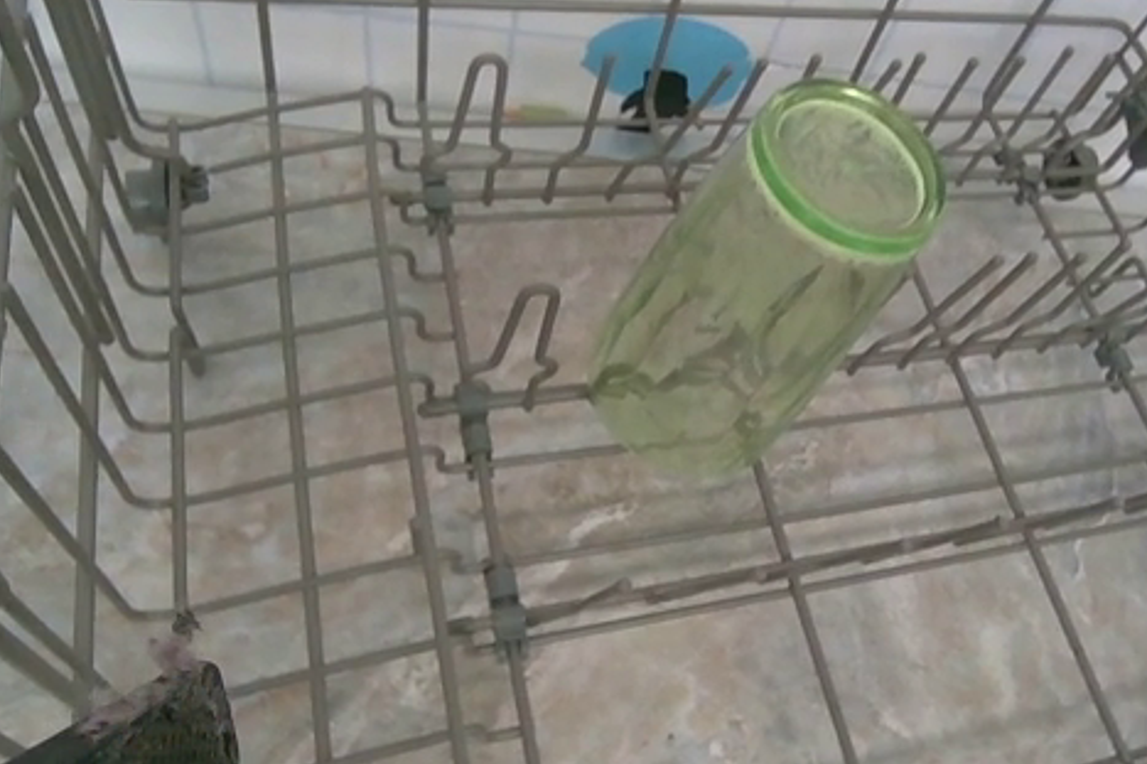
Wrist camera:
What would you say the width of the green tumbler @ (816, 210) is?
6.8 cm.
